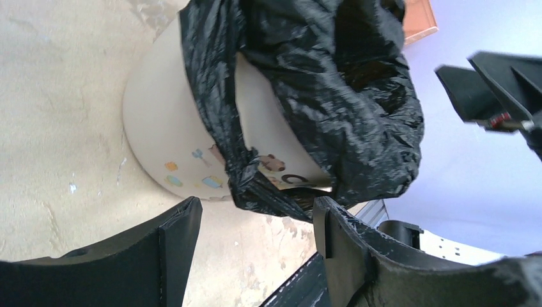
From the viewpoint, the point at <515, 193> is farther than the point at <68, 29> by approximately 36.7 cm.
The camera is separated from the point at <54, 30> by 27.4 cm.
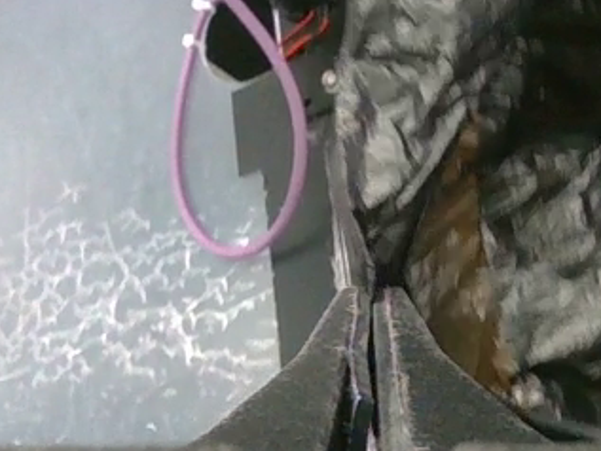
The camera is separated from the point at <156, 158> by 59.3 cm.
